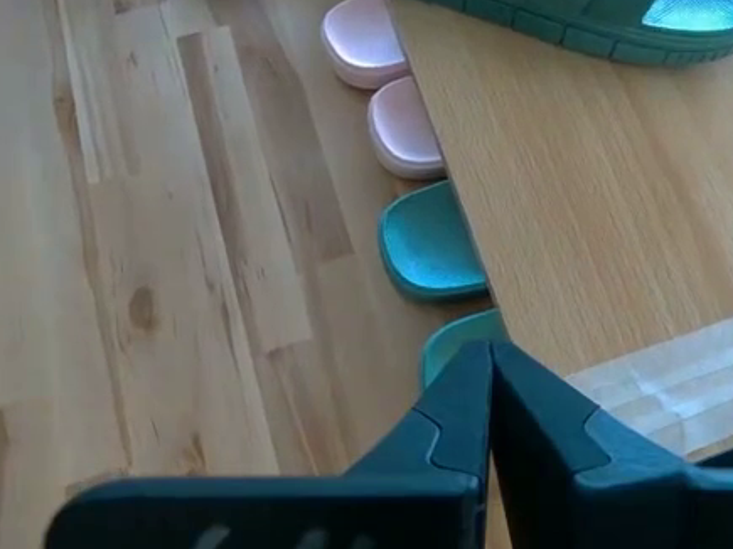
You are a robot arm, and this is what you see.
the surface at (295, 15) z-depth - 47.4 cm
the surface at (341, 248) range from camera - 40.5 cm
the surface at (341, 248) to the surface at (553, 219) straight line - 19.5 cm
